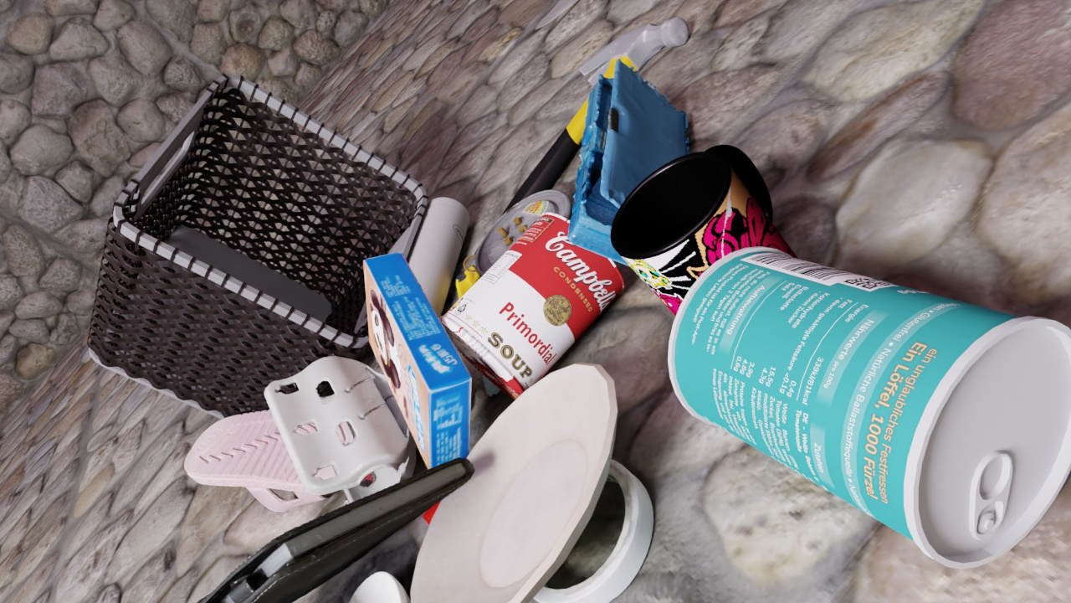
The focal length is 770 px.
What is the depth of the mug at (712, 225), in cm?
48.2
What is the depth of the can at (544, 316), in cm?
57.9
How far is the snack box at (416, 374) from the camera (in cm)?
57.3
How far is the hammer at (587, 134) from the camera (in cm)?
81.5
